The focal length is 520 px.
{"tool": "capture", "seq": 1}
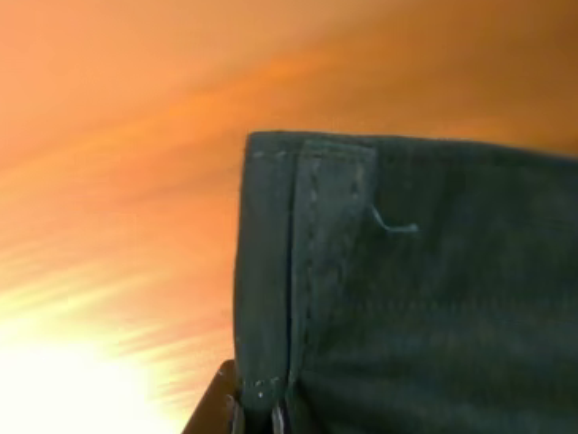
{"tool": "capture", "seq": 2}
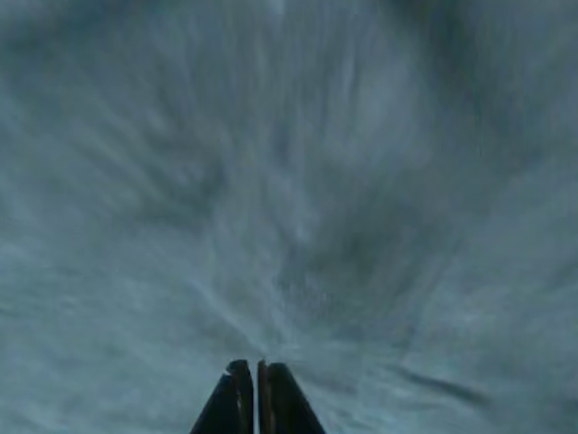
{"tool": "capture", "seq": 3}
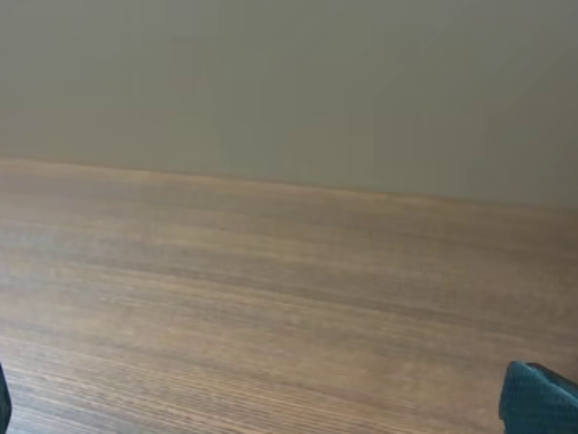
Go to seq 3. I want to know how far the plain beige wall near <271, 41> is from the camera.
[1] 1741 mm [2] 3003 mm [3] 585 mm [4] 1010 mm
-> 3
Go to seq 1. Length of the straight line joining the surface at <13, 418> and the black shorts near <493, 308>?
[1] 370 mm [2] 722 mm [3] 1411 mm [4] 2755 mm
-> 1
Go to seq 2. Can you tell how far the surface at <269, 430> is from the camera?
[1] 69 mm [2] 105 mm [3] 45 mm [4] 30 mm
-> 1
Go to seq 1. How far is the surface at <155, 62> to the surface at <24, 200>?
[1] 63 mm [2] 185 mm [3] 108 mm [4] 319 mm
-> 2
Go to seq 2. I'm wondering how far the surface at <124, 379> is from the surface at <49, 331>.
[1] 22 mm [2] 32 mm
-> 2
